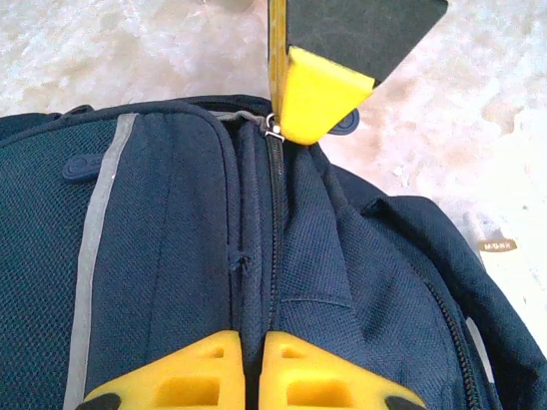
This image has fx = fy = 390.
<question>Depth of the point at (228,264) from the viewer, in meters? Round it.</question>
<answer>roughly 0.12 m</answer>
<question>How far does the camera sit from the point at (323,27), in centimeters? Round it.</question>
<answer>roughly 13 cm</answer>
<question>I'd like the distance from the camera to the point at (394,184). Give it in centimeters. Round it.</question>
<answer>roughly 29 cm</answer>
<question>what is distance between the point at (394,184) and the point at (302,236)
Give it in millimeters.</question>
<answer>roughly 187 mm</answer>
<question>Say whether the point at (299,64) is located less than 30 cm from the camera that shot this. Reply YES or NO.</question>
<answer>YES</answer>
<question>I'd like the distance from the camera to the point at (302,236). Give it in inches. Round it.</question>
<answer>roughly 5 in</answer>
